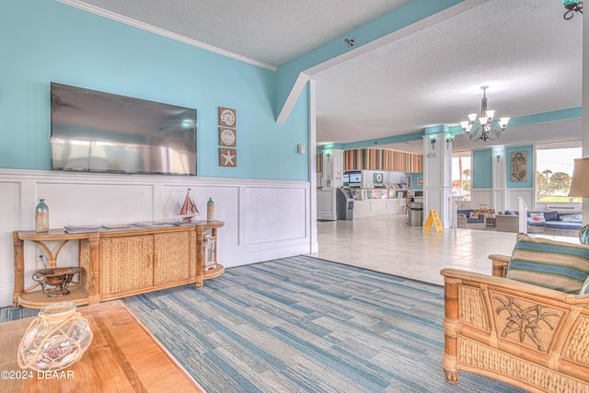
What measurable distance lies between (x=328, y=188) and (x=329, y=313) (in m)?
8.87

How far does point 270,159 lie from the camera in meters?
4.57

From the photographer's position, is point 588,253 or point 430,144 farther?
point 430,144

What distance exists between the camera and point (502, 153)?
1114 cm

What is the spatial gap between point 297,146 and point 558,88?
466 centimetres

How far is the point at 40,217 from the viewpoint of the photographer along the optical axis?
8.61ft

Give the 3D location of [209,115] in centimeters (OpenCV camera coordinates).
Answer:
(-107, -102, 397)

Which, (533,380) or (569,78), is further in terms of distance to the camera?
(569,78)

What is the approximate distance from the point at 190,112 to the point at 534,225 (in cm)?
867

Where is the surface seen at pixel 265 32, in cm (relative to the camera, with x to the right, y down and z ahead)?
(-33, -188, 362)

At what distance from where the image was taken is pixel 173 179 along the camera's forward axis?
11.9 feet

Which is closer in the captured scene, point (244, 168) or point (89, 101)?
point (89, 101)

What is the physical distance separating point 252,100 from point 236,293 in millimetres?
2638

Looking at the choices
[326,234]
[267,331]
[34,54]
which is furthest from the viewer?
[326,234]

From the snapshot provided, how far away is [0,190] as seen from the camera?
2.70 meters

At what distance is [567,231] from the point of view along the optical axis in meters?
7.40

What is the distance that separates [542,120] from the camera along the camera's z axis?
284 inches

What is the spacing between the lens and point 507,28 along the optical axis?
3457 millimetres

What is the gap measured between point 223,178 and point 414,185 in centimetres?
1306

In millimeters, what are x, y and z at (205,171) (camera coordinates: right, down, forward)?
(-1102, -308, 3916)

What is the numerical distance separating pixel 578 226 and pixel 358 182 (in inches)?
276

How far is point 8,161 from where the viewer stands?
2727 mm

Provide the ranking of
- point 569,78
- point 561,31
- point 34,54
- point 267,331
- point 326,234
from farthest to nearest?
point 326,234 > point 569,78 > point 561,31 > point 34,54 > point 267,331
